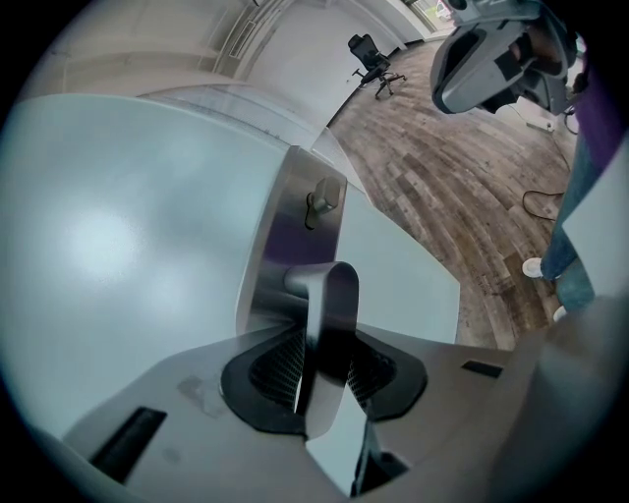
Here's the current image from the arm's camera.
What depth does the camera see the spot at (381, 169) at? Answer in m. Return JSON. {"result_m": 1.46}
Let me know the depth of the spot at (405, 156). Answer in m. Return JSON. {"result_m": 1.22}
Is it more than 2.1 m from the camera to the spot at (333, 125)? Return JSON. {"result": true}
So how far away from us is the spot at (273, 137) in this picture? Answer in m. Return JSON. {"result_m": 1.01}
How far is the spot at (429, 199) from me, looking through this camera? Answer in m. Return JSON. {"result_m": 0.94}
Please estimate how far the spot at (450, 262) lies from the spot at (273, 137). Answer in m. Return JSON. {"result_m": 1.58}
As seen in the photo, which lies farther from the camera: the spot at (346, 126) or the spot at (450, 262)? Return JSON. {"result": "spot at (346, 126)"}
